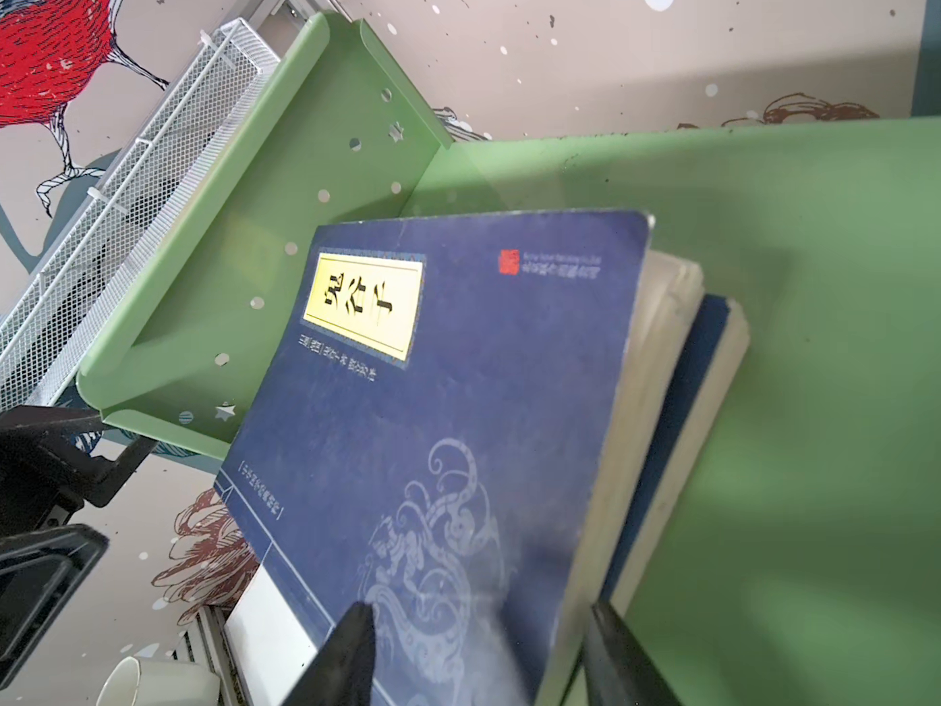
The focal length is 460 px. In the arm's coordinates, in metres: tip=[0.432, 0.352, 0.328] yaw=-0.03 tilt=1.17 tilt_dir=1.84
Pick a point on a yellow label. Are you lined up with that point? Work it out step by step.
Yellow label: pixel (361, 303)
Going straight down, the gripper lands at: (488, 624)
Offset right in the image ≈ -0.048 m
Offset up in the image ≈ 0.104 m
Image right, in the arm's axes = (cos(yaw), sin(yaw)) = (cos(-0.03), sin(-0.03)) = (1.000, -0.030)
Image up, in the arm's axes = (-sin(yaw), cos(yaw)) = (0.030, 1.000)
Move = offset right × image right + offset up × image up = -0.048 × (1.000, -0.030) + 0.104 × (0.030, 1.000) = (-0.045, 0.105) m
Target = tip + move = (0.432, 0.352) + (-0.045, 0.105) = (0.387, 0.457) m
Length of the move = √((-0.045)² + 0.105²) = 0.114 m
Lined up (within 0.02 m)? 0.114 ≥ 0.02, so no
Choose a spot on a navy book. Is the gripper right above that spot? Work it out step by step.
Navy book: pixel (407, 477)
Going straight down, the gripper lands at: (488, 624)
Offset right in the image ≈ -0.026 m
Offset up in the image ≈ 0.036 m
Image right, in the arm's axes = (cos(yaw), sin(yaw)) = (cos(-0.03), sin(-0.03)) = (1.000, -0.030)
Image up, in the arm's axes = (-sin(yaw), cos(yaw)) = (0.030, 1.000)
Move = offset right × image right + offset up × image up = -0.026 × (1.000, -0.030) + 0.036 × (0.030, 1.000) = (-0.025, 0.037) m
Target = tip + move = (0.432, 0.352) + (-0.025, 0.037) = (0.407, 0.389) m
Length of the move = √((-0.025)² + 0.037²) = 0.045 m
Lined up (within 0.02 m)? 0.045 ≥ 0.02, so no
